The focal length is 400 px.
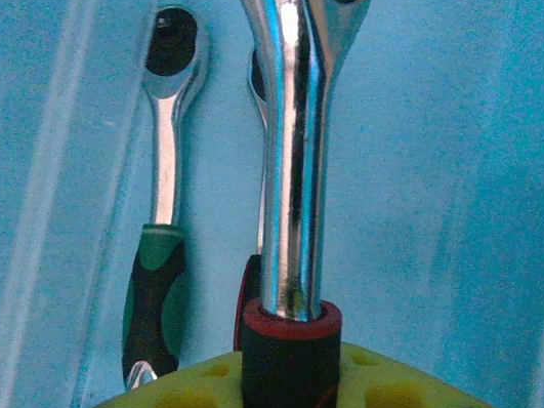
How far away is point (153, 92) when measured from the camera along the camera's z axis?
0.162 meters

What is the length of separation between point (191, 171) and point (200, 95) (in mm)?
32

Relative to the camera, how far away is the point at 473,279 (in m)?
0.130

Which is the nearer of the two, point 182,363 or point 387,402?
point 387,402

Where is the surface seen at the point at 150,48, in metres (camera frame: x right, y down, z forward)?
(-0.049, -0.062, 0.163)

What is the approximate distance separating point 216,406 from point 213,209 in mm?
101

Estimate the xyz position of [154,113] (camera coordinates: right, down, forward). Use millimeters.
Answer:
(-47, -36, 164)

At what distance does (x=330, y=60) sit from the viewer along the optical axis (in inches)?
2.45

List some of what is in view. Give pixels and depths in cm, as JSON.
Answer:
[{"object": "green-and-black handled ratchet", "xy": [159, 226], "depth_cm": 15.7}, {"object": "blue case floor", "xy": [431, 173], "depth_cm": 14.8}, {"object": "chrome ratchet", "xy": [294, 123], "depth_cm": 6.3}]

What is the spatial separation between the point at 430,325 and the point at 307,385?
0.315 feet

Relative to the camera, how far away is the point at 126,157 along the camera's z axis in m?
0.174

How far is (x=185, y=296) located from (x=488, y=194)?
117mm

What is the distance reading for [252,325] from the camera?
65mm

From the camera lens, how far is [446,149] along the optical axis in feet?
0.483

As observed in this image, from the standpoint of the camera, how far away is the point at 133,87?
0.168 m

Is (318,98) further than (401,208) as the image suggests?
No

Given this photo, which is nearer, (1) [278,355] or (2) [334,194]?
(1) [278,355]

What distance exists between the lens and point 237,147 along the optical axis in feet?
0.531
